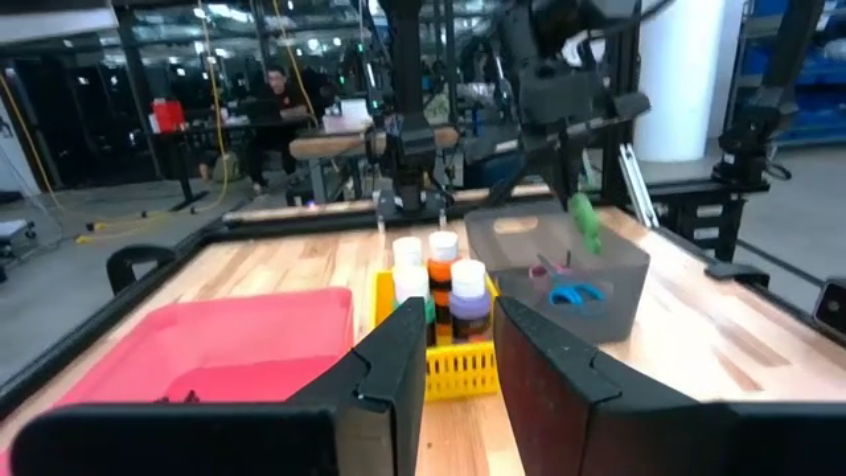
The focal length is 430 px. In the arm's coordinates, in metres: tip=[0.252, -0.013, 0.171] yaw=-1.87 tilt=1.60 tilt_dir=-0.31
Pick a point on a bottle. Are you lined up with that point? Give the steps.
Bottle: pixel (468, 296)
Going straight down, the gripper lands: below the image
Gap right in the image ≈ 0.015 m
Gap up in the image ≈ 0.207 m
Image right, in the arm's axes = (cos(yaw), sin(yaw)) = (cos(-1.87), sin(-1.87)) = (-0.295, -0.956)
Image up, in the arm's axes = (-sin(yaw), cos(yaw)) = (0.956, -0.295)
Move = gap right · image right + gap up · image up = 0.015 · (-0.295, -0.956) + 0.207 · (0.956, -0.295) = (0.193, -0.075) m
Goal = tip + move = (0.252, -0.013) + (0.193, -0.075) = (0.445, -0.088) m
Distance to move = √(0.193² + (-0.075)²) = 0.207 m
Lined up (within 0.02 m)? 0.207 ≥ 0.02, so no
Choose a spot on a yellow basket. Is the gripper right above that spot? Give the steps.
Yellow basket: pixel (459, 364)
Going straight down, the gripper lands: below the image
Gap right in the image ≈ 0.003 m
Gap up in the image ≈ 0.182 m
Image right, in the arm's axes = (cos(yaw), sin(yaw)) = (cos(-1.87), sin(-1.87)) = (-0.295, -0.956)
Image up, in the arm's axes = (-sin(yaw), cos(yaw)) = (0.956, -0.295)
Move = gap right · image right + gap up · image up = 0.003 · (-0.295, -0.956) + 0.182 · (0.956, -0.295) = (0.173, -0.057) m
Goal = tip + move = (0.252, -0.013) + (0.173, -0.057) = (0.425, -0.070) m
Distance to move = √(0.173² + (-0.057)²) = 0.182 m
Lined up (within 0.02 m)? 0.182 ≥ 0.02, so no
